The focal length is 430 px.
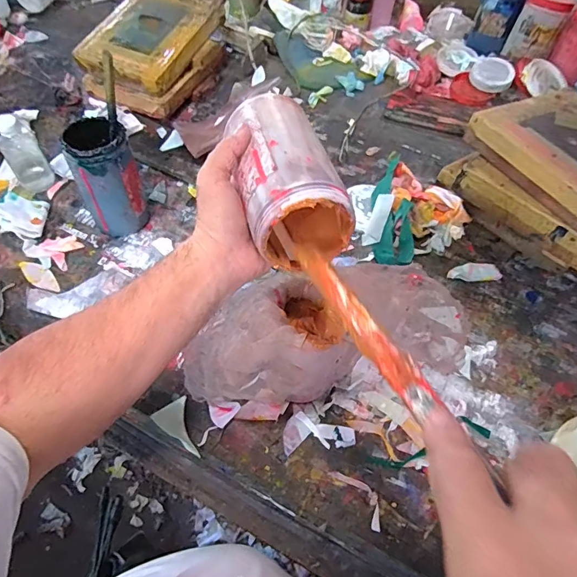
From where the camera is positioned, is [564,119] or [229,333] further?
[564,119]

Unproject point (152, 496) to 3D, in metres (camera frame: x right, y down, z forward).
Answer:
(-0.454, 0.696, 1.356)

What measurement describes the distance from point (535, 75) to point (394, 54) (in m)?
0.301

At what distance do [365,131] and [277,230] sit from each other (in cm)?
58.3

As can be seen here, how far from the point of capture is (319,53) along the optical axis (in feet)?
3.530

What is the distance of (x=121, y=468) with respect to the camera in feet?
4.576

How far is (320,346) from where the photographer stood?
1.455ft

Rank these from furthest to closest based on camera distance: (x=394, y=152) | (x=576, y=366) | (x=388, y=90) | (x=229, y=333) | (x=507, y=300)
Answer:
1. (x=388, y=90)
2. (x=394, y=152)
3. (x=507, y=300)
4. (x=576, y=366)
5. (x=229, y=333)

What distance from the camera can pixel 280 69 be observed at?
1055 mm

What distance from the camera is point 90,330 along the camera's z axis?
1.146 ft

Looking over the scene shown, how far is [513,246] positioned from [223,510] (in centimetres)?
62.9

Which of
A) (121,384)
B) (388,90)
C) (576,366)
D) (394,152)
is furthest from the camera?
(388,90)

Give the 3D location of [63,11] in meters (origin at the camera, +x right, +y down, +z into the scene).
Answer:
(-0.619, -0.751, 1.208)

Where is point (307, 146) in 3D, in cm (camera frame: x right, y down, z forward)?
(1.6, -12.8, 40.3)

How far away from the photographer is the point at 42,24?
115.1 cm

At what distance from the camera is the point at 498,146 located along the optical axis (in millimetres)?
693

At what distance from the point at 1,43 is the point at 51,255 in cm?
73.0

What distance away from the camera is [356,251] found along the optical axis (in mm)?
751

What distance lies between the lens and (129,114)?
89.3 cm

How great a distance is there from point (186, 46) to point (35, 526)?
142.6 cm

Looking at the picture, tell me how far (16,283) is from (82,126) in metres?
0.271

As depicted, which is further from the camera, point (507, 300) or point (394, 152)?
point (394, 152)

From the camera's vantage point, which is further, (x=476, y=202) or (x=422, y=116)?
(x=422, y=116)
